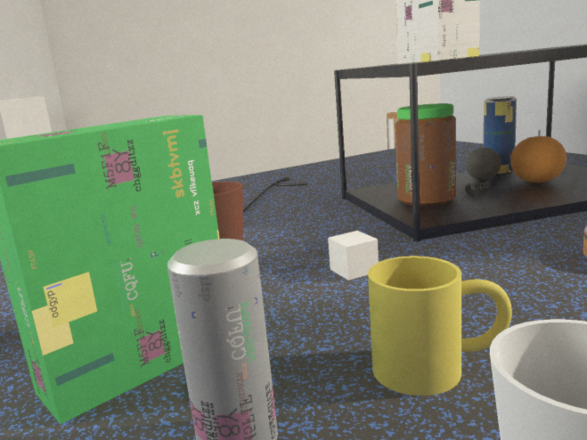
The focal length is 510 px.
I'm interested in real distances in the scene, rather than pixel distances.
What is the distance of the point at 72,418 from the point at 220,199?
10.92 inches

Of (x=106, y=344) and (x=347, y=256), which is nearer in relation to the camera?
(x=106, y=344)

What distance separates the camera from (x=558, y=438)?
208 millimetres

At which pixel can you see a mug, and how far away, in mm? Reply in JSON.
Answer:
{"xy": [424, 322], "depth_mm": 354}

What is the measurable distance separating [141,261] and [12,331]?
0.23 metres

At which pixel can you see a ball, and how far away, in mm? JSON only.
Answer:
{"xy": [483, 163], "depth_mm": 879}

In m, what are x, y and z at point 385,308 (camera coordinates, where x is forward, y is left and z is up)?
(0.364, -0.064, -0.062)

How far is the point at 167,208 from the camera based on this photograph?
1.322 feet

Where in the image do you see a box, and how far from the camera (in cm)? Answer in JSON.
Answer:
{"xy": [97, 248], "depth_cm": 36.8}

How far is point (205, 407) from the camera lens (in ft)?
0.99

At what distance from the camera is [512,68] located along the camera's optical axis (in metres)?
1.23

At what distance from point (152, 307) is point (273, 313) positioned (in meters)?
0.14

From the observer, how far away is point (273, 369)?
0.42 m

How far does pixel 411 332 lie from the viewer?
0.36 meters

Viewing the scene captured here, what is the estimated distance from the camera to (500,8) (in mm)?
1231

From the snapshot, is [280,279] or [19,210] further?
[280,279]

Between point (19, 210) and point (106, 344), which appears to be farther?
point (106, 344)

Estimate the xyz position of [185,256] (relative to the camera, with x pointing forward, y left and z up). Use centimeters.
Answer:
(29.4, 6.2, -2.1)

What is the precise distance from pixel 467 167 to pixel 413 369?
2.009ft

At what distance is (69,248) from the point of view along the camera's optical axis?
354 mm
